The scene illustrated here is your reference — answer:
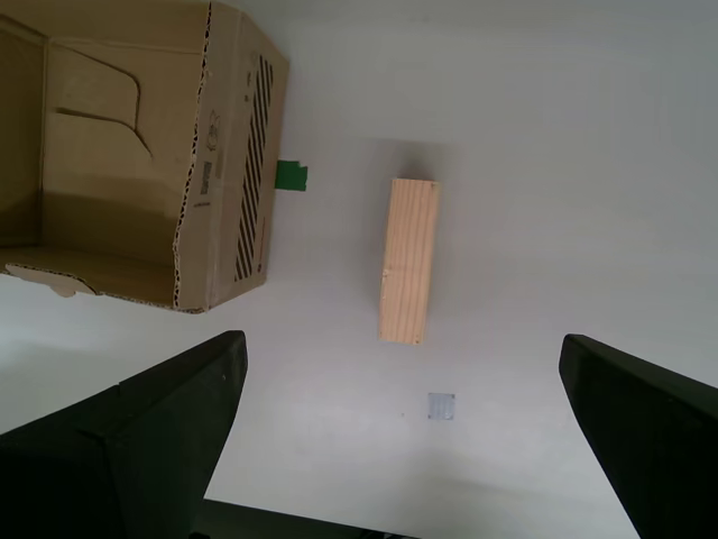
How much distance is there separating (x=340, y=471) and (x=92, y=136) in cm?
39.7

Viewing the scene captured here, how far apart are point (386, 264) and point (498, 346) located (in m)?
0.140

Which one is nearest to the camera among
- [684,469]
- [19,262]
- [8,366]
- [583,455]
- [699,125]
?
[684,469]

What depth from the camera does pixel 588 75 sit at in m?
0.357

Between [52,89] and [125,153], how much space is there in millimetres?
91

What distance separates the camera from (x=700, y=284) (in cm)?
36.8

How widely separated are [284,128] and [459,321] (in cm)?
23.4

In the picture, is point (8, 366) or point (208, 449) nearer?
point (208, 449)

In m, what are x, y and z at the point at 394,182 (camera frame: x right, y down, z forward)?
(0.018, -0.066, 0.325)

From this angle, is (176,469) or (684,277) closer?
(176,469)

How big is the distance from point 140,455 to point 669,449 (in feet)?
0.282

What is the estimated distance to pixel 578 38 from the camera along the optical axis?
0.354m

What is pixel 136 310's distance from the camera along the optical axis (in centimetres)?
43.0

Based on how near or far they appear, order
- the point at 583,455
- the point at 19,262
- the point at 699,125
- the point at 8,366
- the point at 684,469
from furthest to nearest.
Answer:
the point at 8,366, the point at 583,455, the point at 699,125, the point at 19,262, the point at 684,469

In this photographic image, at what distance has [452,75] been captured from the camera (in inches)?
14.51

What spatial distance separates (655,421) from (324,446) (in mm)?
391

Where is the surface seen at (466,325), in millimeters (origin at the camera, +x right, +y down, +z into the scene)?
(87, 49, 396)

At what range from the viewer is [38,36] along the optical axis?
38.9 centimetres

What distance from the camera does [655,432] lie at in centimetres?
7.6

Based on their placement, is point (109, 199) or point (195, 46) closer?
point (195, 46)

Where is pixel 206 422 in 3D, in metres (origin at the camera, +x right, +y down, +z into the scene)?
(-0.032, 0.030, 0.085)

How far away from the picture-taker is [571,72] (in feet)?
1.174

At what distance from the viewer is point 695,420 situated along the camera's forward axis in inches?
2.69
